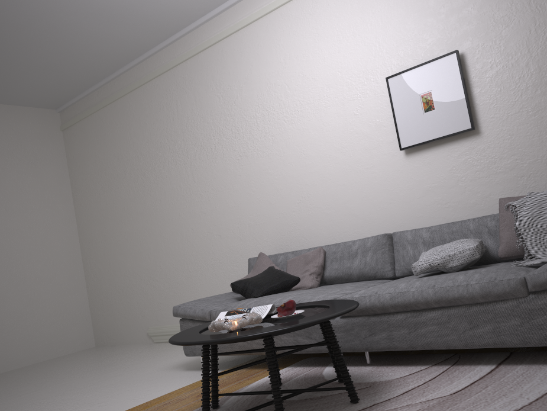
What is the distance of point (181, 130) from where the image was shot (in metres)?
5.66

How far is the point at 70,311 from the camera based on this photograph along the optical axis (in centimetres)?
683

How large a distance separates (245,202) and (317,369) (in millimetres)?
2257

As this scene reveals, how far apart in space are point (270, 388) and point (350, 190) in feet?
6.30

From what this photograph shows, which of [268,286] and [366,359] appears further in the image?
[268,286]

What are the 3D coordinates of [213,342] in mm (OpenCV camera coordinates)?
(-246, 566, 2172)

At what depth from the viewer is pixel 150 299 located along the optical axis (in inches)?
243

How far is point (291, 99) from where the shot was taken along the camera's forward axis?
468 cm

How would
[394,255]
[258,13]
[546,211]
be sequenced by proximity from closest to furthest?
[546,211]
[394,255]
[258,13]

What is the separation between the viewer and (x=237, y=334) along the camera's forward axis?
2.20 meters

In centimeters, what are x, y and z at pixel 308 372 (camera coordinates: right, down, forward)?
(21, 100, 314)

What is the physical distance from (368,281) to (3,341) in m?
4.63

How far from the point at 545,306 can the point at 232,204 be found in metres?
3.36

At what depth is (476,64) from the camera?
361 cm

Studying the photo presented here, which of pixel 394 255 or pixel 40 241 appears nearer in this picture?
pixel 394 255

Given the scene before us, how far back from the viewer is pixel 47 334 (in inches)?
258

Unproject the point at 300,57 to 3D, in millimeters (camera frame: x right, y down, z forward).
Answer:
(238, -1295, 4596)

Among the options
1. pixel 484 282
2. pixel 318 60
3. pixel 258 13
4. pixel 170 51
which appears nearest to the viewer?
pixel 484 282

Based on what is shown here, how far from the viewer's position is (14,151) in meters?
6.72

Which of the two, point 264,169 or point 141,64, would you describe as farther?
point 141,64

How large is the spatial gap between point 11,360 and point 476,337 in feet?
18.3

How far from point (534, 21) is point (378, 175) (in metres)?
1.51

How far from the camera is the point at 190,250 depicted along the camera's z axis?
18.6ft
